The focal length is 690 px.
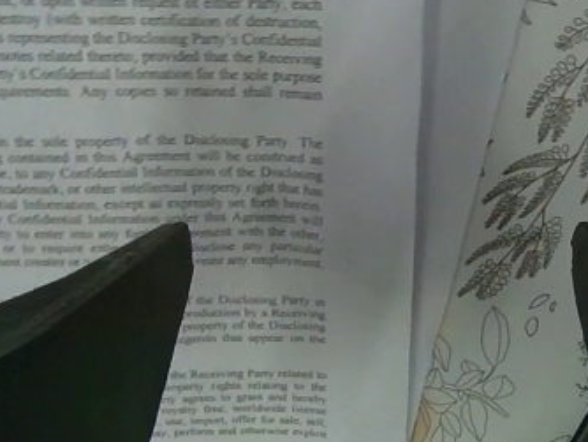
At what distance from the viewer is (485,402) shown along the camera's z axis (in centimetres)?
21.0

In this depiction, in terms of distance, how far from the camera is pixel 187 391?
0.213 meters

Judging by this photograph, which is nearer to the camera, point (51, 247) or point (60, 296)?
point (60, 296)

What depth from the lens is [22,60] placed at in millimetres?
168

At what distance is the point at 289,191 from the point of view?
0.179m

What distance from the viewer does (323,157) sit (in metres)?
0.174

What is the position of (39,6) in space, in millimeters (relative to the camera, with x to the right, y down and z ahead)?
(-58, -49, 162)

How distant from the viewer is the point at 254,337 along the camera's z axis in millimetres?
202

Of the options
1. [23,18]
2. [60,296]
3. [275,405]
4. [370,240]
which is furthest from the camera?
[275,405]

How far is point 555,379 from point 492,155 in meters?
0.077

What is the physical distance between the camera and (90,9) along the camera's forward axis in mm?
161

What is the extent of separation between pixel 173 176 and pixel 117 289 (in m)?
0.069

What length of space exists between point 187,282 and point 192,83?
48 mm

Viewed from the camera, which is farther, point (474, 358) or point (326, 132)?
point (474, 358)

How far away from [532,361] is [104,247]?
0.412ft

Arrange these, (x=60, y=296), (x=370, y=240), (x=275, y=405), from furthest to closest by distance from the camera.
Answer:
(x=275, y=405) > (x=370, y=240) > (x=60, y=296)

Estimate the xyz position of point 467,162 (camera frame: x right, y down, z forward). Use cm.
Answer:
(4.4, -1.5, 17.3)

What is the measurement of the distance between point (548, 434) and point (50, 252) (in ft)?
0.514

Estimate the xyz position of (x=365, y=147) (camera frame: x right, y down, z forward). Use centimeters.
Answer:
(1.8, -1.9, 17.2)

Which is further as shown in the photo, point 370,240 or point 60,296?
point 370,240

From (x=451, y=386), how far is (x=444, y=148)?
0.078m

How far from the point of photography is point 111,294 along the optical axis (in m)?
0.113

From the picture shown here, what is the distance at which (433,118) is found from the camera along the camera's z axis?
0.168 m
